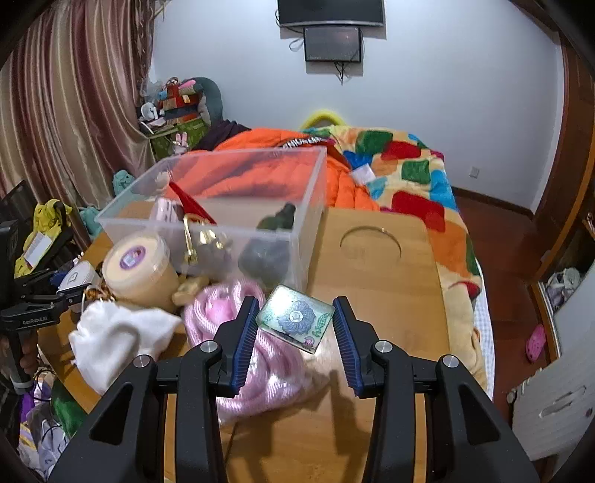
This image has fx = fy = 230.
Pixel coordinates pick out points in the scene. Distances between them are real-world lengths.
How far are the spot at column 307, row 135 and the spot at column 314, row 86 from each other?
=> About 132.0 cm.
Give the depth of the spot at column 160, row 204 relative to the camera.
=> About 21.7 cm.
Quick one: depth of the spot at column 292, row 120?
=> About 162.8 cm.
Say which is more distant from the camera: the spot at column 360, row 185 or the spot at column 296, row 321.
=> The spot at column 360, row 185.
